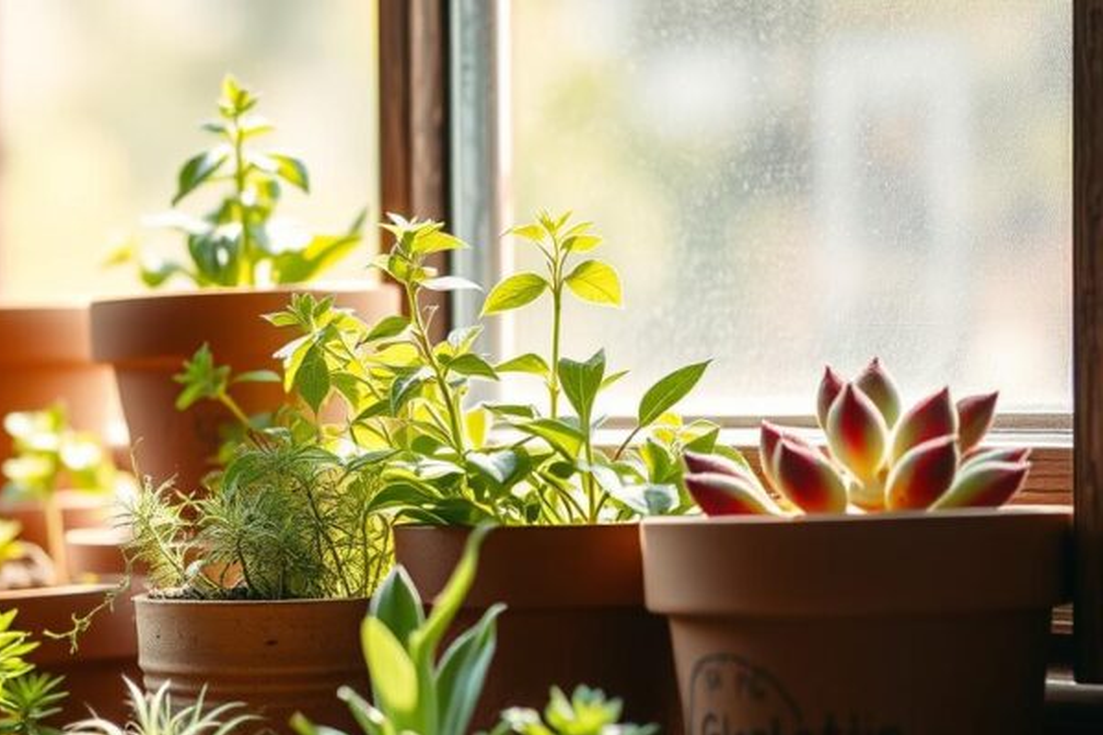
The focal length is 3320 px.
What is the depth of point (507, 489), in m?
1.015
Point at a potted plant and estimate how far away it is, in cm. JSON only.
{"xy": [533, 509], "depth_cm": 103.8}
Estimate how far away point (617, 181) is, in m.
1.199
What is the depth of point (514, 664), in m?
1.022
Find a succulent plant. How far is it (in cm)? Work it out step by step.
Position in the image: (866, 457)
Opposite edges: (685, 479), (1024, 450)
Size in the image = sqrt((1024 - 685)**2 + (479 - 450)**2) = 340 px
True size ~ 10.0 cm
Distance from the camera = focal length * true size / size in the image = 3320 * 10.0 / 340 = 97.6 cm
